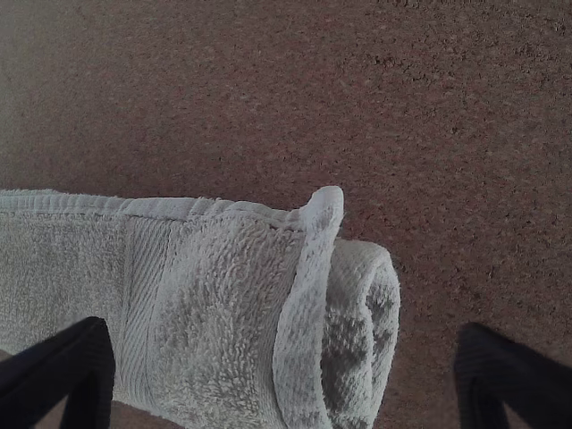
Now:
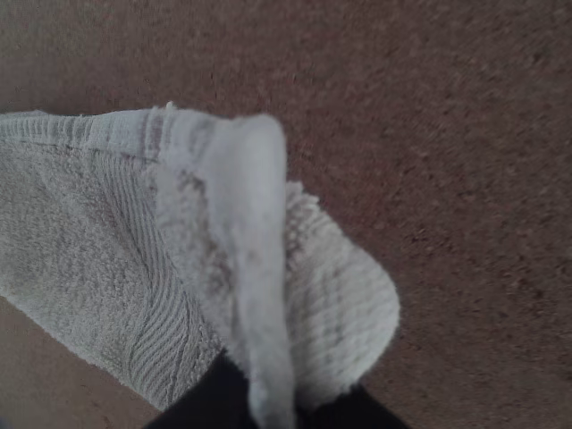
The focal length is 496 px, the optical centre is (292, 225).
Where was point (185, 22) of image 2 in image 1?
[199, 117]
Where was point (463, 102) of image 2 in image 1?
[405, 165]
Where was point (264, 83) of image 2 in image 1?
[262, 162]
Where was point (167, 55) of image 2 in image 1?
[183, 143]
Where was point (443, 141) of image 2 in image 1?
[393, 194]
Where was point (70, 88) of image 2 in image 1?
[92, 168]
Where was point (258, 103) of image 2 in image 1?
[256, 177]
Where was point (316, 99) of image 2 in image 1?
[301, 172]
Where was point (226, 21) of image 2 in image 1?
[232, 116]
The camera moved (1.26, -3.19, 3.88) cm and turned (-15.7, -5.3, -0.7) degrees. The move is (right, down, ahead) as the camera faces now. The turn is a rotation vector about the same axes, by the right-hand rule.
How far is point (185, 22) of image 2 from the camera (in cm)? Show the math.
Match in image 1: (199, 117)
Lens distortion: too large to triangulate
Estimated depth ≈ 13.1 cm
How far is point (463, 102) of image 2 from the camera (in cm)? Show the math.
Match in image 1: (405, 165)
Lens distortion: too large to triangulate
Estimated depth ≈ 10.0 cm
